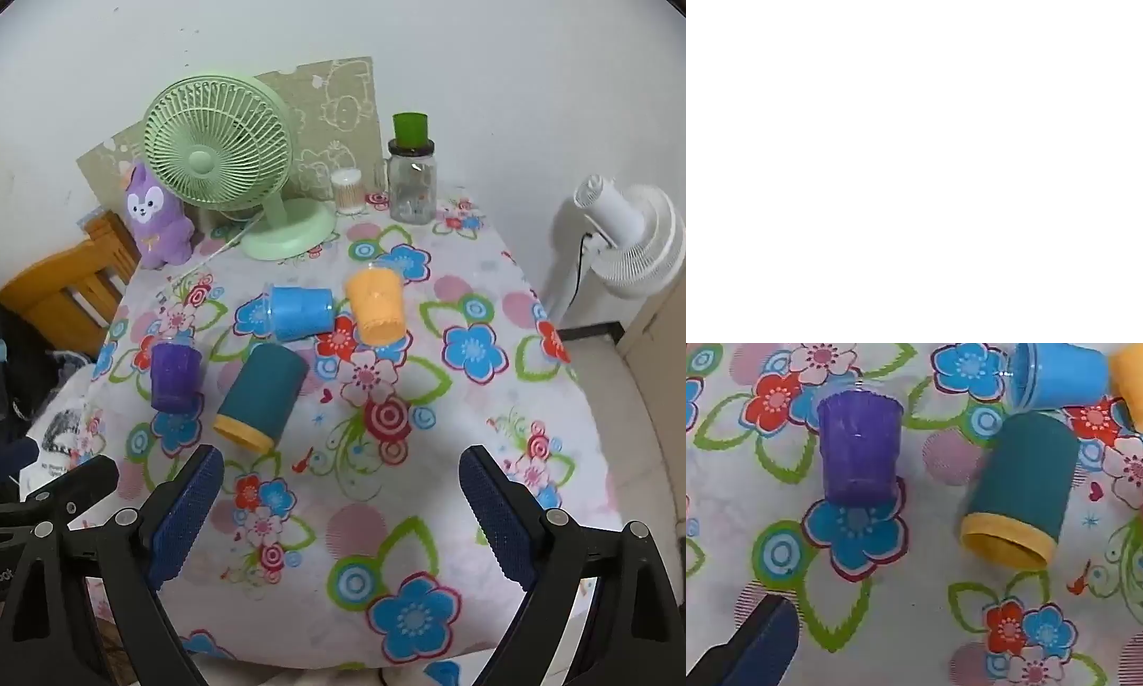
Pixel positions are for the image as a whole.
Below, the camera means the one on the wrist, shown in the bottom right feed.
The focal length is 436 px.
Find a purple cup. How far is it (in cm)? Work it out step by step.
Pixel: (859, 445)
Opposite edges: (819, 446), (899, 451)
Size in the image = √((899 - 819)² + (451 - 446)²) = 80 px
Physical size ≈ 5.9 cm
Depth = focal length · physical size / size in the image = 436 · 5.9 / 80 = 32.2 cm
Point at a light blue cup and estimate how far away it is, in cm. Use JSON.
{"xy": [1058, 371], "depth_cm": 34.5}
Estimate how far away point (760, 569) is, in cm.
30.5
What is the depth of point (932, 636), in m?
0.295
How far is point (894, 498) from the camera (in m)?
0.343
